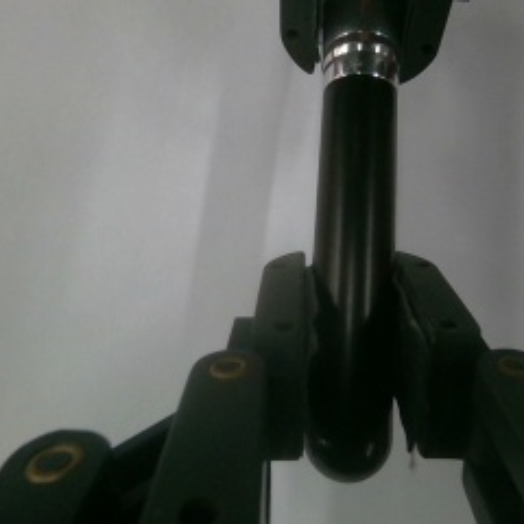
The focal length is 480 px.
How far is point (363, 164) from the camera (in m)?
0.089
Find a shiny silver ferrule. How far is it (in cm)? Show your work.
Position in the image: (361, 55)
Edges: (324, 58), (396, 58)
Apparent size = 396 - 324 = 72 px
Real size ≈ 1.4 cm
Depth = focal length · real size / apparent size = 480 · 1.4 / 72 = 9.3 cm
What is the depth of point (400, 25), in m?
0.092
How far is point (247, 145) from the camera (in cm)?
15.5
